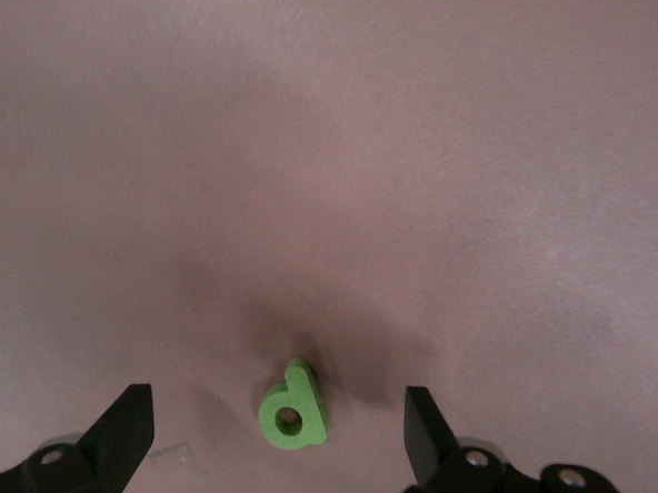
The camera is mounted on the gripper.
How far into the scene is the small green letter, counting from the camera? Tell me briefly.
Looks like 6 in.

